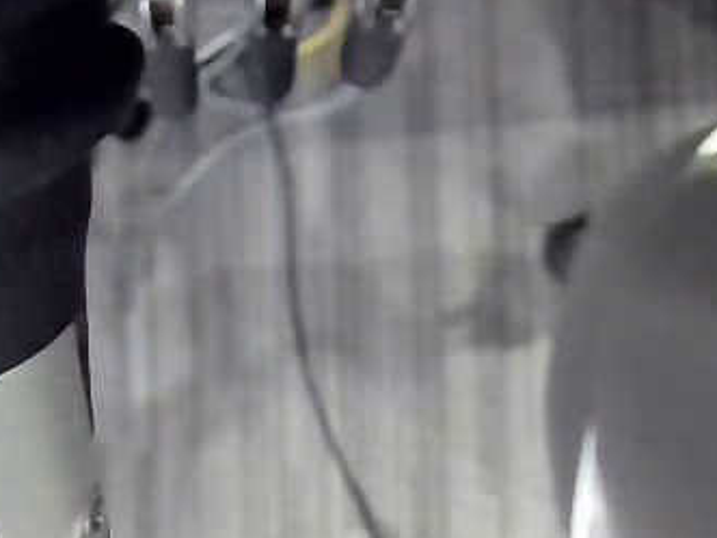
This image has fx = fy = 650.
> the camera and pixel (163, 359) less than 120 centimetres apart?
yes
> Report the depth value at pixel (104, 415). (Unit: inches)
30 inches
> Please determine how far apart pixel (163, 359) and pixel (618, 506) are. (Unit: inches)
23 inches
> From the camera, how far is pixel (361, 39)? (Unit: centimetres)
16 centimetres
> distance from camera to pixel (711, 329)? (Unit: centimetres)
17 centimetres
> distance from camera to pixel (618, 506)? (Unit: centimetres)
20 centimetres
